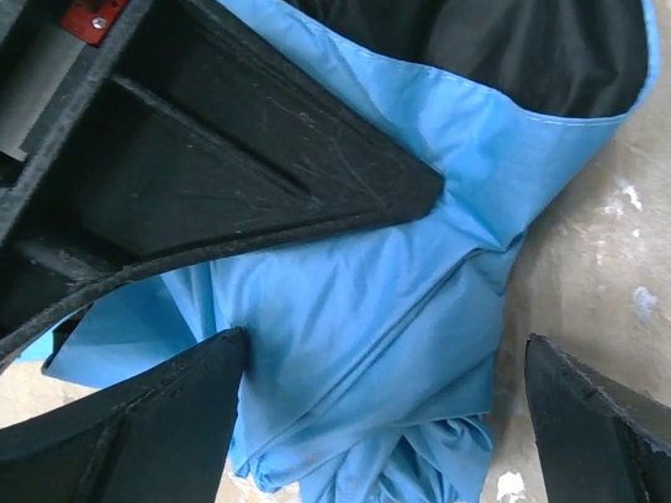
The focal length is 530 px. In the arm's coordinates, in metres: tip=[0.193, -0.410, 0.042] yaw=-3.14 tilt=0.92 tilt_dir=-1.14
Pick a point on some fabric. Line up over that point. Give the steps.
Fabric: pixel (368, 308)
Spot straight below the gripper: (385, 345)
Error right in the picture ≈ 0.004 m
Error up in the picture ≈ 0.013 m
Picture right, in the arm's axes = (cos(yaw), sin(yaw)) = (cos(-3.14), sin(-3.14)) = (-1.000, -0.002)
Picture up, in the arm's axes = (-sin(yaw), cos(yaw)) = (0.002, -1.000)
Move = error right × picture right + error up × picture up = 0.004 × (-1.000, -0.002) + 0.013 × (0.002, -1.000) = (-0.004, -0.013) m
New position = tip + move = (0.193, -0.410) + (-0.004, -0.013) = (0.189, -0.423) m
Distance to move = √((-0.004)² + (-0.013)²) = 0.014 m
Already lined up (within 0.02 m)? 0.014 < 0.02, so yes
